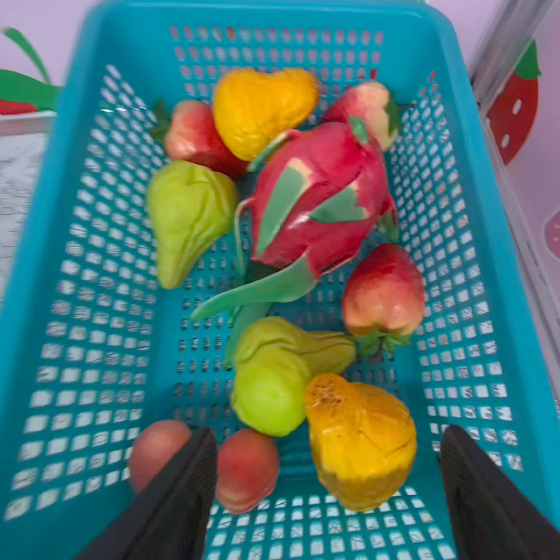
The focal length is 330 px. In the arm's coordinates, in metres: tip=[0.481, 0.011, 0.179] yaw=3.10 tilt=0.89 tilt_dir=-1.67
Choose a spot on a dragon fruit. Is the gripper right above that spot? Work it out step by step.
Dragon fruit: at (318, 202)
Where the gripper would land: (315, 431)
Error right in the image: about 0.000 m
Error up in the image: about 0.121 m
Image right, in the arm's axes = (cos(yaw), sin(yaw)) = (cos(3.10), sin(3.10)) = (-0.999, 0.042)
Image up, in the arm's axes = (-sin(yaw), cos(yaw)) = (-0.042, -0.999)
Move = error right * image right + error up * image up = 0.000 * (-0.999, 0.042) + 0.121 * (-0.042, -0.999) = (-0.005, -0.121) m
Target = tip + move = (0.481, 0.011) + (-0.005, -0.121) = (0.476, -0.110) m
Length of the move = sqrt((-0.005)^2 + (-0.121)^2) = 0.121 m
Lined up (within 0.02 m)? 0.121 >= 0.02, so no
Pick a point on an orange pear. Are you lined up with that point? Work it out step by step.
Orange pear: at (363, 441)
Where the gripper would land: (315, 431)
Error right in the image: about 0.025 m
Error up in the image: about -0.004 m
Image right, in the arm's axes = (cos(yaw), sin(yaw)) = (cos(3.10), sin(3.10)) = (-0.999, 0.042)
Image up, in the arm's axes = (-sin(yaw), cos(yaw)) = (-0.042, -0.999)
Move = error right * image right + error up * image up = 0.025 * (-0.999, 0.042) + (-0.004) * (-0.042, -0.999) = (-0.025, 0.005) m
Target = tip + move = (0.481, 0.011) + (-0.025, 0.005) = (0.456, 0.016) m
Length of the move = sqrt((-0.025)^2 + 0.005^2) = 0.025 m
Lined up (within 0.02 m)? 0.025 >= 0.02, so no
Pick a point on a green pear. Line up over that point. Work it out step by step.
Green pear: at (276, 379)
Where the gripper would land: (315, 431)
Error right in the image: about -0.023 m
Error up in the image: about 0.026 m
Image right, in the arm's axes = (cos(yaw), sin(yaw)) = (cos(3.10), sin(3.10)) = (-0.999, 0.042)
Image up, in the arm's axes = (-sin(yaw), cos(yaw)) = (-0.042, -0.999)
Move = error right * image right + error up * image up = -0.023 * (-0.999, 0.042) + 0.026 * (-0.042, -0.999) = (0.022, -0.027) m
Target = tip + move = (0.481, 0.011) + (0.022, -0.027) = (0.503, -0.016) m
Length of the move = sqrt(0.022^2 + (-0.027)^2) = 0.035 m
Lined up to begin with (within 0.02 m)? 0.035 >= 0.02, so no
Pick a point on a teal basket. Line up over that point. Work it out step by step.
Teal basket: at (17, 329)
Where the gripper would land: (315, 431)
Error right in the image: about -0.141 m
Error up in the image: about 0.043 m
Image right, in the arm's axes = (cos(yaw), sin(yaw)) = (cos(3.10), sin(3.10)) = (-0.999, 0.042)
Image up, in the arm's axes = (-sin(yaw), cos(yaw)) = (-0.042, -0.999)
Move = error right * image right + error up * image up = -0.141 * (-0.999, 0.042) + 0.043 * (-0.042, -0.999) = (0.139, -0.049) m
Target = tip + move = (0.481, 0.011) + (0.139, -0.049) = (0.620, -0.038) m
Length of the move = sqrt(0.139^2 + (-0.049)^2) = 0.147 m
Lined up to begin with (within 0.02 m)? 0.147 >= 0.02, so no
